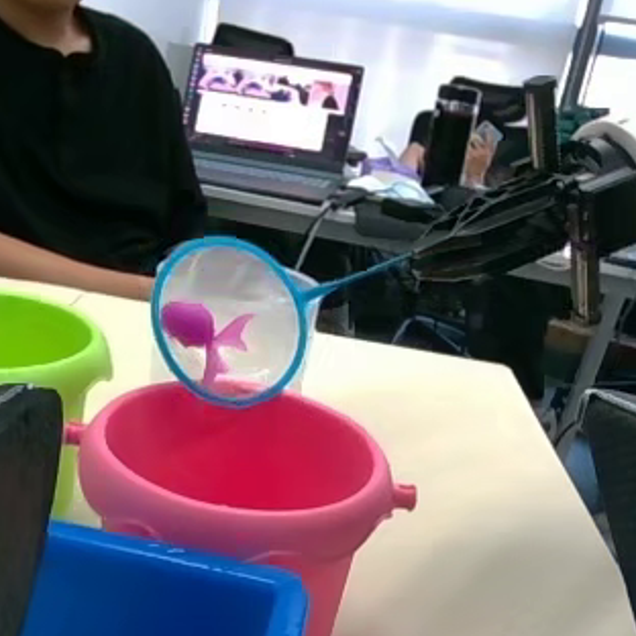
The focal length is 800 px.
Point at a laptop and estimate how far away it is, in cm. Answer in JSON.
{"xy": [268, 119], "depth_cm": 147.2}
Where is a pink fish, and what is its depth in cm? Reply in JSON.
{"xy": [186, 319], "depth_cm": 33.3}
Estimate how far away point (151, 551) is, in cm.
25.7
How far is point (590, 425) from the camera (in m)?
0.098
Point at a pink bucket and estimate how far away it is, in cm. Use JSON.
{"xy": [276, 482], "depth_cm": 36.5}
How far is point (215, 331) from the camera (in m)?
0.337
